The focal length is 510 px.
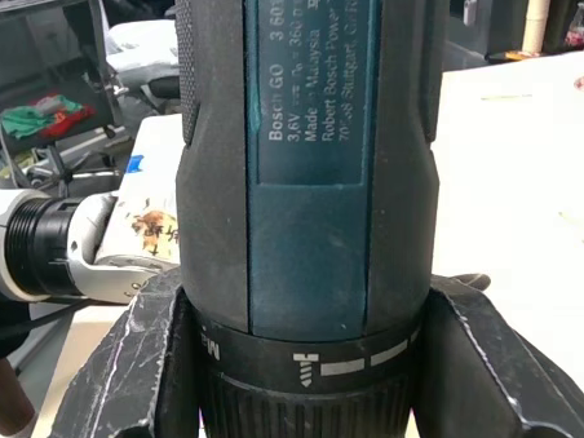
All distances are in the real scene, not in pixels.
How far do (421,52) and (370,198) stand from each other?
0.064 ft

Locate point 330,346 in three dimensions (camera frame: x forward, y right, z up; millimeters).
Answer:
(69, 5, -17)

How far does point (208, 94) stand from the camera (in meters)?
0.064

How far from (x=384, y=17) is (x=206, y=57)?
0.022 metres

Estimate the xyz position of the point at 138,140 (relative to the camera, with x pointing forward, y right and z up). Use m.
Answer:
(0.631, -0.192, 0.099)

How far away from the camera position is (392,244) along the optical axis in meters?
0.068

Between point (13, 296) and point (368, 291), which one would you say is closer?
point (368, 291)

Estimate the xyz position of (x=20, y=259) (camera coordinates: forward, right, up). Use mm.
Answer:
(273, -151, -22)

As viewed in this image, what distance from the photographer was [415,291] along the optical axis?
2.89 inches

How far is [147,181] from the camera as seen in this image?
0.536m

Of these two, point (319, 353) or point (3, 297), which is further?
point (3, 297)

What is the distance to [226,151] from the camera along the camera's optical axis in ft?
0.212

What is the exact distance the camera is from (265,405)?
0.238 feet

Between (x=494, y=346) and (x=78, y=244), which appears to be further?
(x=78, y=244)

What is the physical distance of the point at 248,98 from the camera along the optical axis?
0.063m

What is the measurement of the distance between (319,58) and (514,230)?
0.386 meters

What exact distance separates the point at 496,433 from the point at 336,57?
1.94 inches

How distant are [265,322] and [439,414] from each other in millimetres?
31

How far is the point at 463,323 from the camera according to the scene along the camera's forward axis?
0.070 metres

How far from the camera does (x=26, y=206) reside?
287mm
